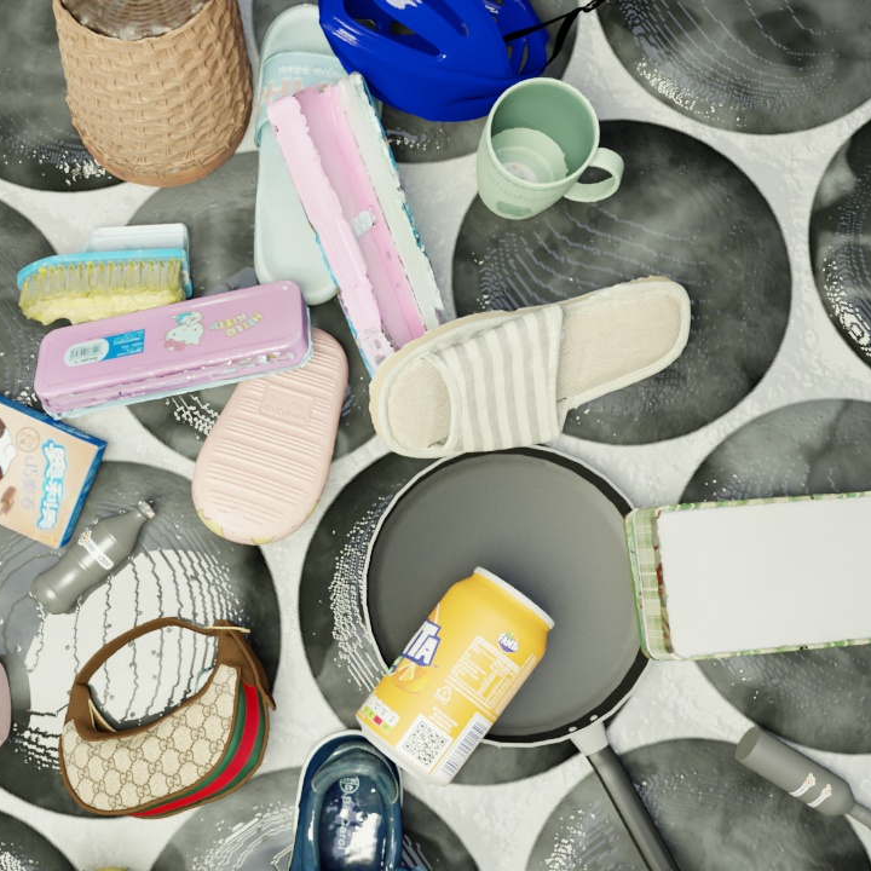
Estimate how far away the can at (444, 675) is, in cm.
78.1
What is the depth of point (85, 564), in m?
0.833
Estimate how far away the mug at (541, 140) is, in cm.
85.5
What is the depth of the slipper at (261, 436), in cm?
84.5
